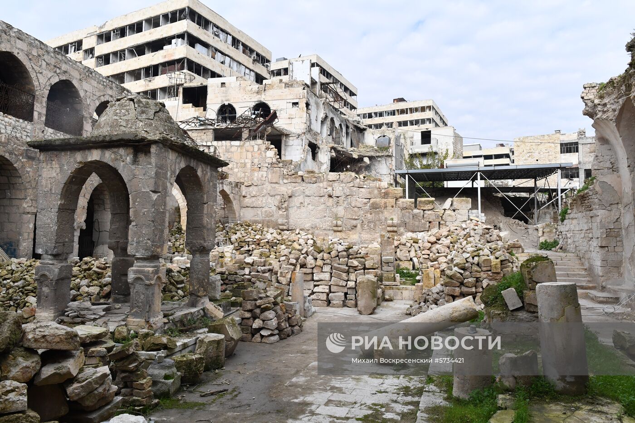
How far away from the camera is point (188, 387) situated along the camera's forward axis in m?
5.80

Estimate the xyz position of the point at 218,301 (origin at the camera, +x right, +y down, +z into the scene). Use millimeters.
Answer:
(-2173, 1978, 9117)

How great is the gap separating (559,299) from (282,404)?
365cm

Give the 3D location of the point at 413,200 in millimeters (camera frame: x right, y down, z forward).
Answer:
(4199, -494, 18031)

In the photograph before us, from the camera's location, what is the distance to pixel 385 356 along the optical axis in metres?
7.09

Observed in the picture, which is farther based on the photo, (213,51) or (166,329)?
(213,51)

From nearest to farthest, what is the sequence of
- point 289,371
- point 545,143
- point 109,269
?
point 289,371, point 109,269, point 545,143

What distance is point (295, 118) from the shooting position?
962 inches

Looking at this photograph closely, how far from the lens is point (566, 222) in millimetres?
16719

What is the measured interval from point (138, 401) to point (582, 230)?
593 inches

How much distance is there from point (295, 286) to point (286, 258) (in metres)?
3.19

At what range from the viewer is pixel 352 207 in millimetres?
17844

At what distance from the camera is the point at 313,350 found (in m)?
7.89

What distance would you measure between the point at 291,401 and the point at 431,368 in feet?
7.56

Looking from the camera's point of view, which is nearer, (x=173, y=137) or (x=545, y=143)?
(x=173, y=137)

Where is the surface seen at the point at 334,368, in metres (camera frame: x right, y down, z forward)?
(0.29, 2.59, 6.80)

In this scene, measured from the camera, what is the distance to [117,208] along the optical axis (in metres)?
8.99

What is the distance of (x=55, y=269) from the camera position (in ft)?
23.3

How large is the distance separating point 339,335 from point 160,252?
410 centimetres

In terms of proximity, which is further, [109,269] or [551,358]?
[109,269]

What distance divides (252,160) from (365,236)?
6.46 meters

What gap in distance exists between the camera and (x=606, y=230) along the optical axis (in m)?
12.6

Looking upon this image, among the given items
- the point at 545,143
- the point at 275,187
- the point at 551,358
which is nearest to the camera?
the point at 551,358
